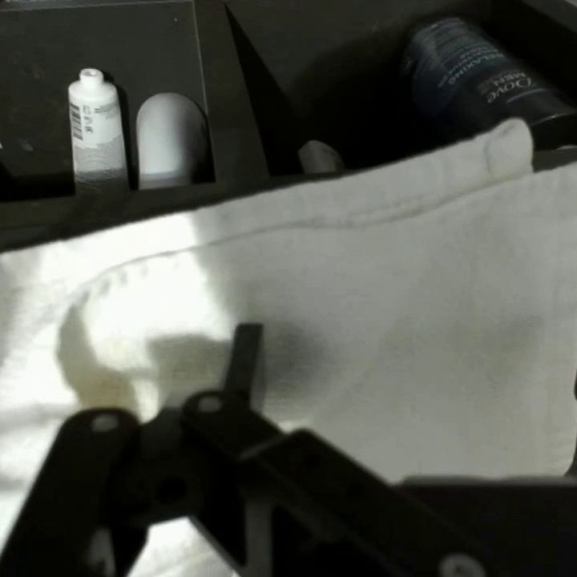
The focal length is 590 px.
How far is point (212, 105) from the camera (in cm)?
25.4
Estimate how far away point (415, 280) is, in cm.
15.8
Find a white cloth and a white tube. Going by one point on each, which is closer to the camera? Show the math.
White cloth: at (401, 267), depth ≈ 15.5 cm
White tube: at (94, 110), depth ≈ 38.6 cm
Depths: 15.5 < 38.6
Answer: white cloth
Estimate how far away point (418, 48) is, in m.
0.395
